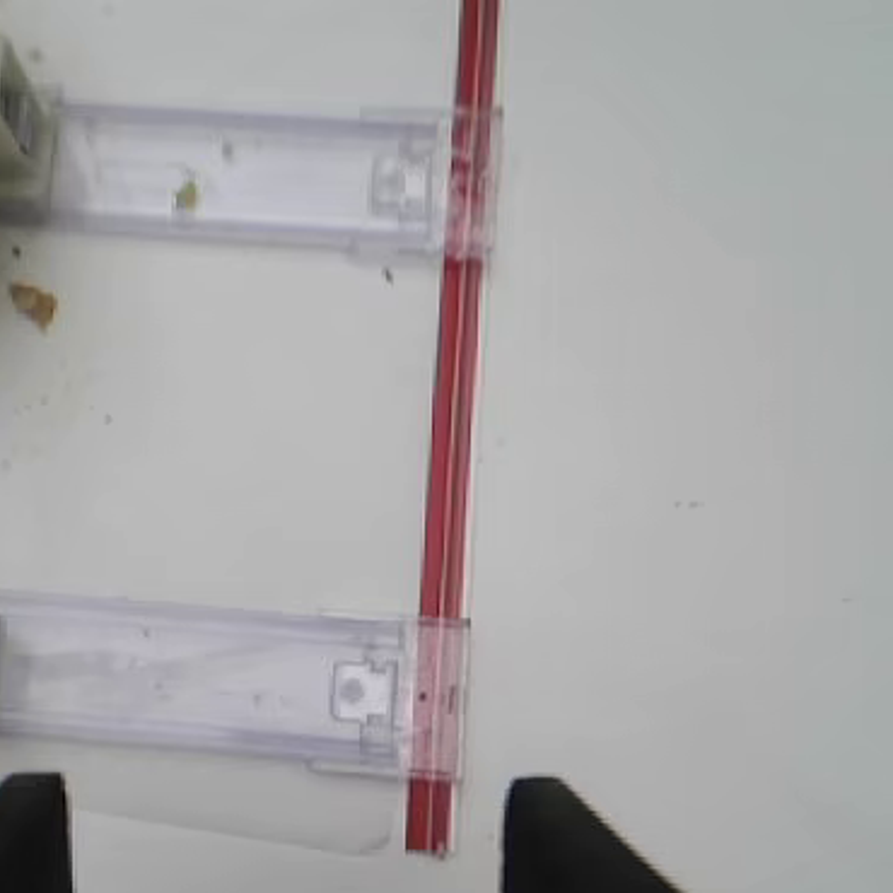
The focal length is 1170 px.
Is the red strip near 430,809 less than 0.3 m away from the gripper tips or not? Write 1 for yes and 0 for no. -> 1
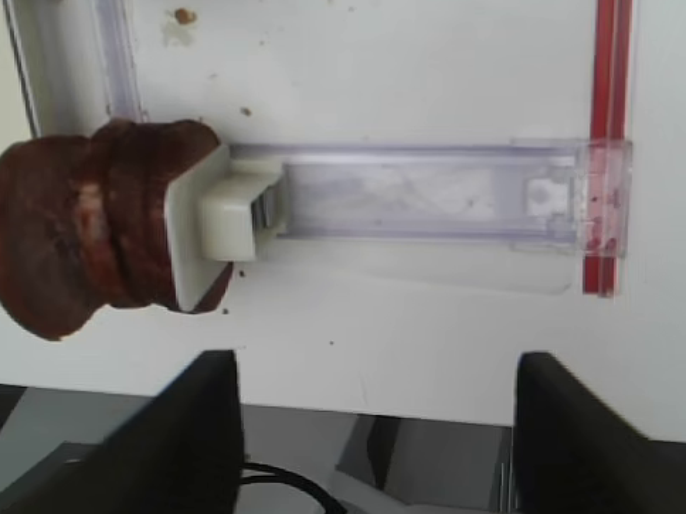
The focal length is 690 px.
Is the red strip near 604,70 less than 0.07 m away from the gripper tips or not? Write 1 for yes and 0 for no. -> 0
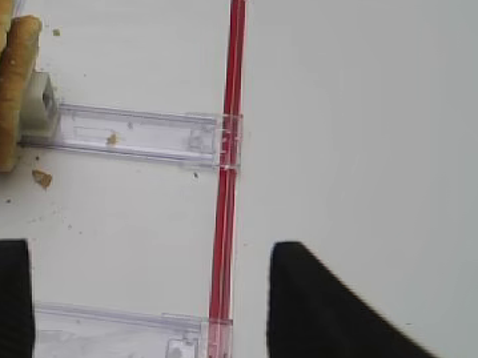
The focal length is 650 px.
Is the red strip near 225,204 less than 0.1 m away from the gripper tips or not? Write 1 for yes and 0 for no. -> 0
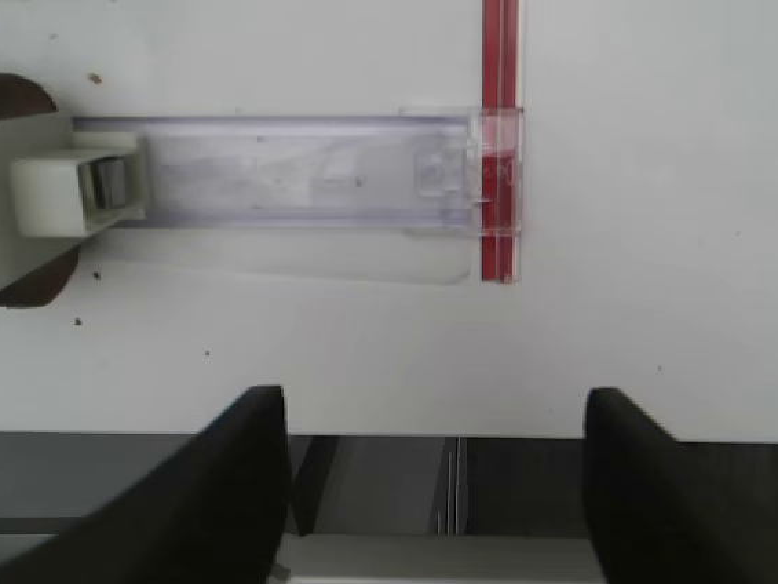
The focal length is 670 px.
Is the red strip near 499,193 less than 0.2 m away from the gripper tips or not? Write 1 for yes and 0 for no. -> 1
